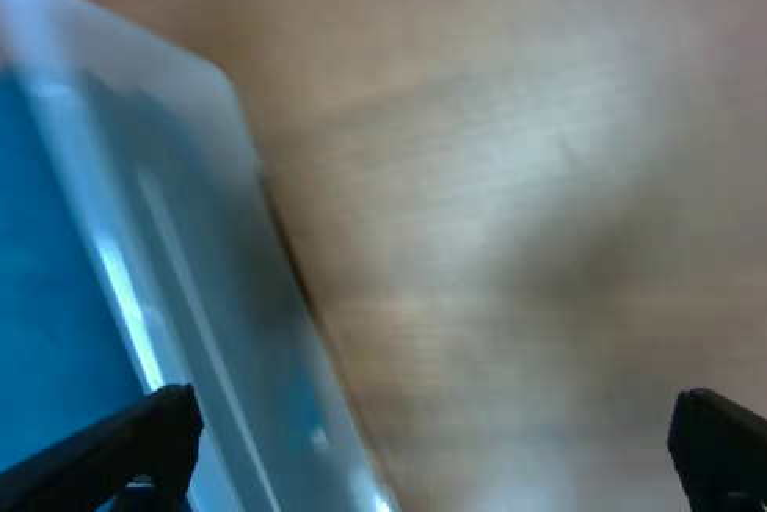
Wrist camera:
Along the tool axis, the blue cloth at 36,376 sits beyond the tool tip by 0.075 m.
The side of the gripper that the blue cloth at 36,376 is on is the left.
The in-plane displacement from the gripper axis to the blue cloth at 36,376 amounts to 0.148 m to the left and 0.057 m down.
